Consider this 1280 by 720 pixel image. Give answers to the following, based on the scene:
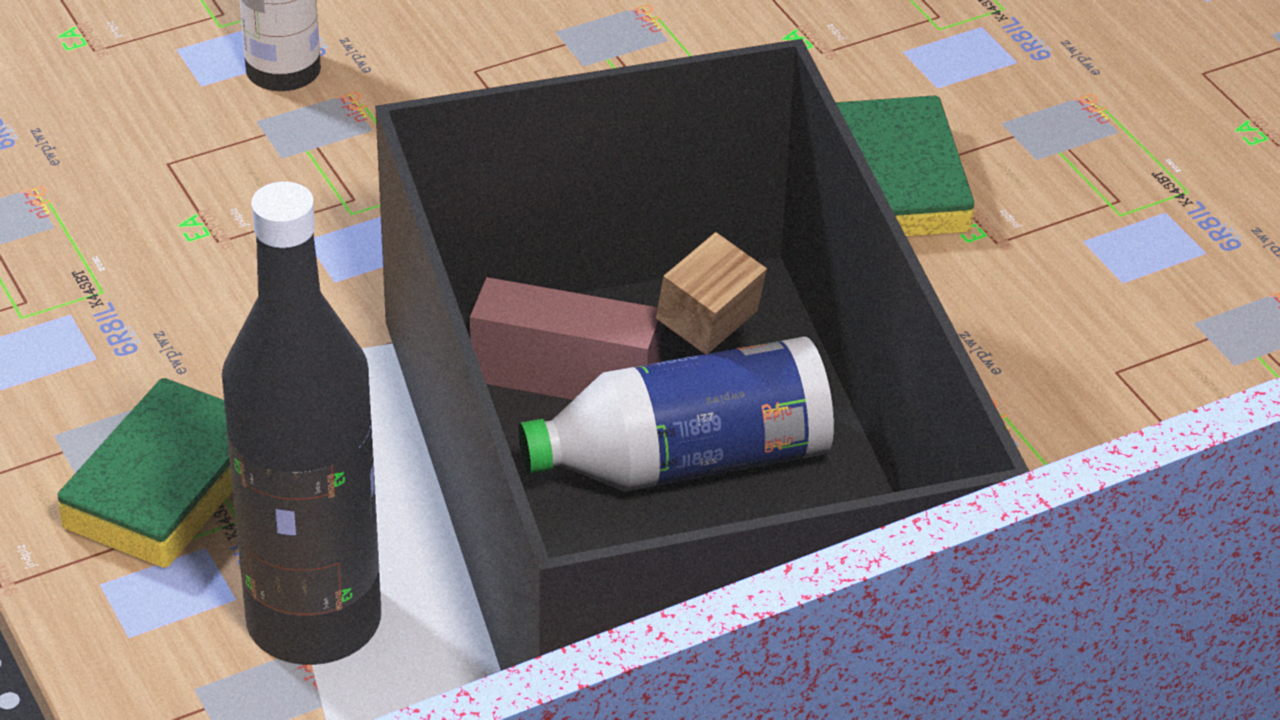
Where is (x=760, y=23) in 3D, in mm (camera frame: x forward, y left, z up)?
(2153, -83, 232)

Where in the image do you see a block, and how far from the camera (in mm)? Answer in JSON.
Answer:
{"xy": [710, 293], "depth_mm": 1788}

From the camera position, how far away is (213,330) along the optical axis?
1913 millimetres

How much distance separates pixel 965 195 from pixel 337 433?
543 mm

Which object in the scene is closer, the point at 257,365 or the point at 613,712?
the point at 613,712

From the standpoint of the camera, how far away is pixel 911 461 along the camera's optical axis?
177.2 cm

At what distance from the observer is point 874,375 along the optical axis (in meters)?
1.814

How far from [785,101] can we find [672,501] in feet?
0.847

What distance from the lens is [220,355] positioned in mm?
1896

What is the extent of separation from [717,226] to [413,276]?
0.791 feet

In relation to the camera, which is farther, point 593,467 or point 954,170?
point 954,170

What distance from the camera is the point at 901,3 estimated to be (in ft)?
7.129

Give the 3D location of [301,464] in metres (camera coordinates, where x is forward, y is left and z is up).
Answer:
(1.609, 0.175, -0.054)

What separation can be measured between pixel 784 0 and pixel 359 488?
2.179 feet

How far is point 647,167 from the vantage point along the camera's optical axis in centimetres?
188.7

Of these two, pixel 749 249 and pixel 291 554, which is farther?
pixel 749 249

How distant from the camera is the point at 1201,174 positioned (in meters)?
2.042

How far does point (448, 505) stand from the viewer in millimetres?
1798
